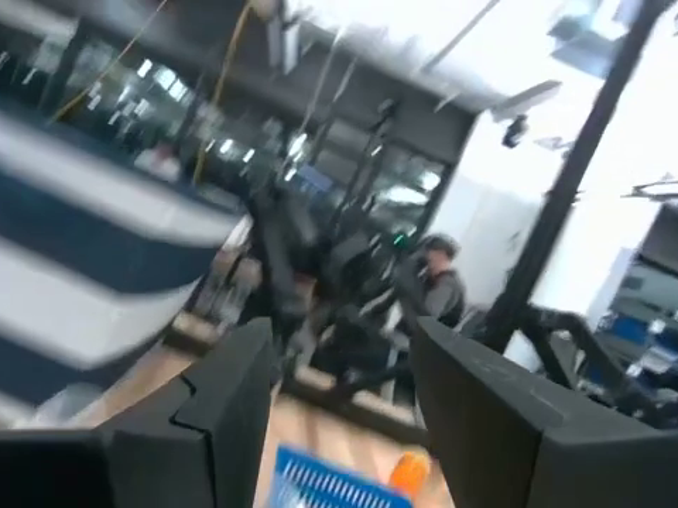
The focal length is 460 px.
Prompt: depth of the surface at (560, 129)
Response: about 414cm

Prompt: How far do you reckon the surface at (606, 281) is from the surface at (469, 371)?
Response: about 493cm

Prompt: Depth of the surface at (300, 484) minus depth of the surface at (469, 371)?
Response: about 38cm

Prompt: I want to know how far the surface at (213, 127) is from the surface at (560, 129).
Response: about 305cm

Prompt: How far off is the surface at (626, 151) from the surface at (189, 158)?
Response: about 374cm

Prompt: Estimate the camera's range to the surface at (213, 127).
Response: about 400cm

Prompt: What is the depth value of the surface at (626, 151)?
Response: about 400cm

Prompt: What is the distance between the camera and the surface at (606, 281)?
Response: about 436cm

